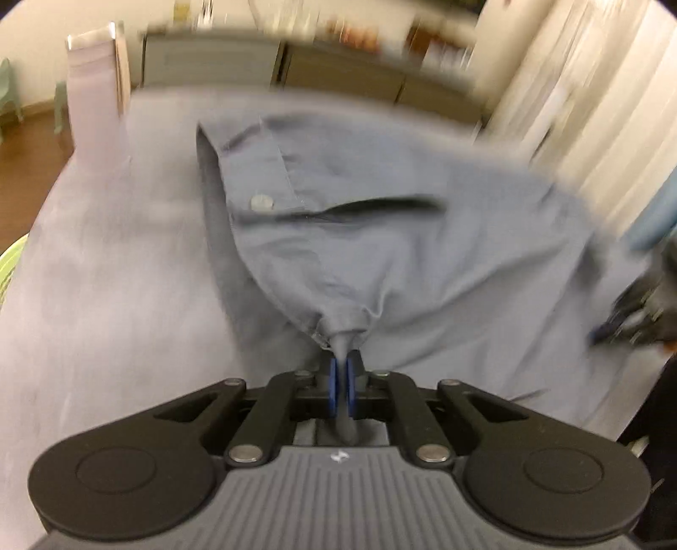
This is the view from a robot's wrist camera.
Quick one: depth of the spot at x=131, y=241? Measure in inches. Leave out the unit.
8.9
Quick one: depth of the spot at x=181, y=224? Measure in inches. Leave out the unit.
10.0
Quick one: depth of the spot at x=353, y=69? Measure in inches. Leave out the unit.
46.8
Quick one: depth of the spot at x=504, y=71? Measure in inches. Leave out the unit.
63.2
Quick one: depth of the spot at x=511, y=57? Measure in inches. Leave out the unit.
59.4
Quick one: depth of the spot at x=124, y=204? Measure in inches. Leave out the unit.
9.6
